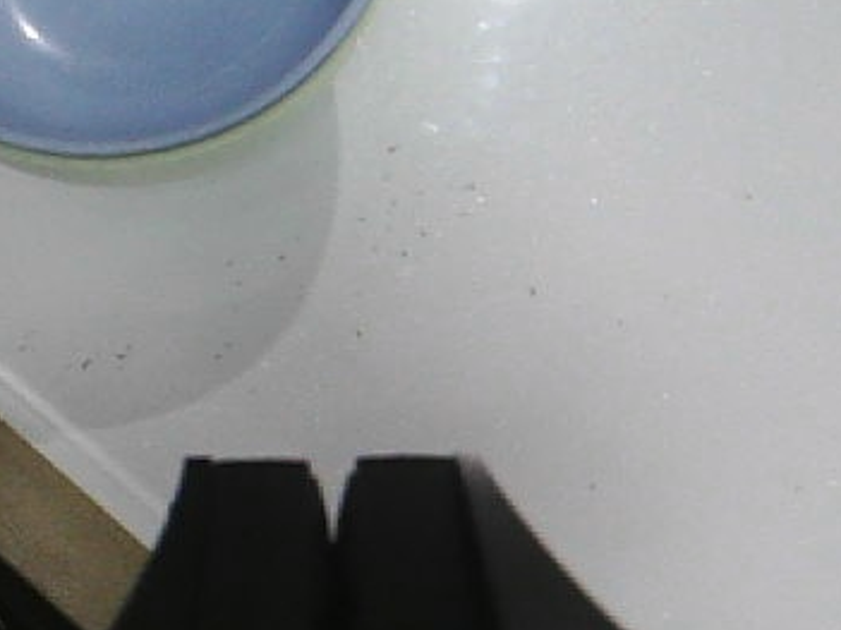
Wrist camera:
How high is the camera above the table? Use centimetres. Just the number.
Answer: 29.5
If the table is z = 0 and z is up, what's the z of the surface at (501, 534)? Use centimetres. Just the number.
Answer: 19.3
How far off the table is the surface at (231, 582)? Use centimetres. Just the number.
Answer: 19.9
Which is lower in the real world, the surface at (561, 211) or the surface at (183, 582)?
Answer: surface at (561, 211)
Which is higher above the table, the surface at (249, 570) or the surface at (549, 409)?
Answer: surface at (249, 570)
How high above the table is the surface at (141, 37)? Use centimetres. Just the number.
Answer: 1.7
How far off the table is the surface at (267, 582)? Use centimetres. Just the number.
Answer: 19.9
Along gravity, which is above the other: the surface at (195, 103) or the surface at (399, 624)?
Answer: surface at (399, 624)
